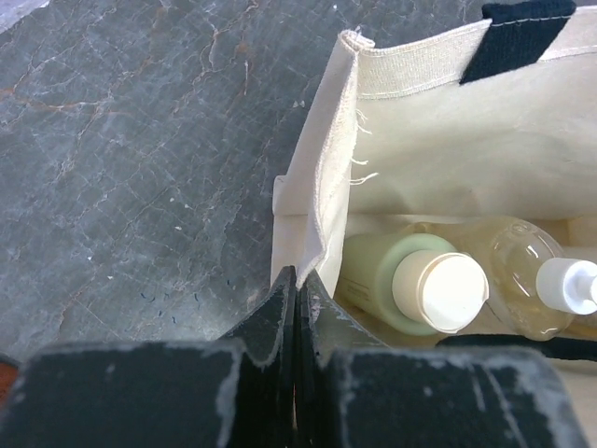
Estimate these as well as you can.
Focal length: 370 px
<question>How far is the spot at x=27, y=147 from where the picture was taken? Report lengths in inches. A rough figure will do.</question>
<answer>12</answer>
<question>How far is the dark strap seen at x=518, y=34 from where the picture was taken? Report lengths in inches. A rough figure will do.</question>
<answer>6</answer>
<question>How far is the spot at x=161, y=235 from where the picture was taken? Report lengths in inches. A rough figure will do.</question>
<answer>13</answer>
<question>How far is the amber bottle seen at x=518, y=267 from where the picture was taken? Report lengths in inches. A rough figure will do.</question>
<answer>9</answer>
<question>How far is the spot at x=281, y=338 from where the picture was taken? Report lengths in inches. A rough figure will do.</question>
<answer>3</answer>
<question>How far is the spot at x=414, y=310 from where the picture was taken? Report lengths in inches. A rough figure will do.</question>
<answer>8</answer>
